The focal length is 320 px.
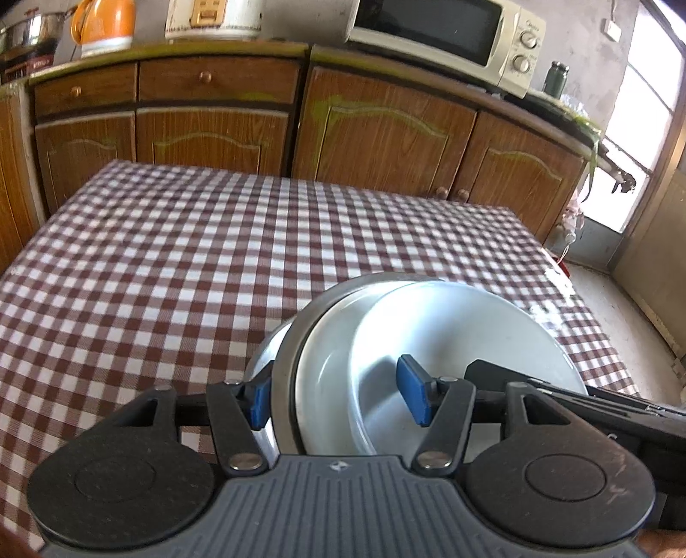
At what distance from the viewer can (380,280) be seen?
0.17 m

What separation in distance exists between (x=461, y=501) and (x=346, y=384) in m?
0.07

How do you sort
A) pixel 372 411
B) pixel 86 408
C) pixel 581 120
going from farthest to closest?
pixel 581 120, pixel 86 408, pixel 372 411

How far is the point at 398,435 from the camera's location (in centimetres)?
14.3

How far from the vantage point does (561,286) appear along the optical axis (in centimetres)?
46.4

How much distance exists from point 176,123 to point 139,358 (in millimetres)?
579

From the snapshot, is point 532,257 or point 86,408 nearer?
point 86,408

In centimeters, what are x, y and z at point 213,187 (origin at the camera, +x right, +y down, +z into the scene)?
(-20.5, -16.6, 46.5)

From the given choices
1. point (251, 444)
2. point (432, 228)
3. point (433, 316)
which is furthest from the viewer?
point (432, 228)

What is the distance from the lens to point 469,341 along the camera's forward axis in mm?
167

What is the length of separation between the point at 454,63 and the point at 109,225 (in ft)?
2.49

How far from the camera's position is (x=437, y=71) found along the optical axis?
0.61 metres

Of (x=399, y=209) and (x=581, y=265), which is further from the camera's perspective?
(x=581, y=265)

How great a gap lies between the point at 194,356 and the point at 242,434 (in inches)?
8.30

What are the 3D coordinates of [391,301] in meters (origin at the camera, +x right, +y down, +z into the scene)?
(0.023, 0.005, 0.145)

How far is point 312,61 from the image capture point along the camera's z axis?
1.693 feet

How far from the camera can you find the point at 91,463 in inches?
1.86

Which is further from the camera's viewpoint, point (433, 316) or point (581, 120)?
point (581, 120)

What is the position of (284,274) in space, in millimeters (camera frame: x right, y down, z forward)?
(-64, -19, 352)

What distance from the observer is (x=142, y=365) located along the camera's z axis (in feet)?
0.76

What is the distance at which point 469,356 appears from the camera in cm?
16.7

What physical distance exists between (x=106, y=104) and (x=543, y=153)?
1.08 metres

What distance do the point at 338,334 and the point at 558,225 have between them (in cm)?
98.0
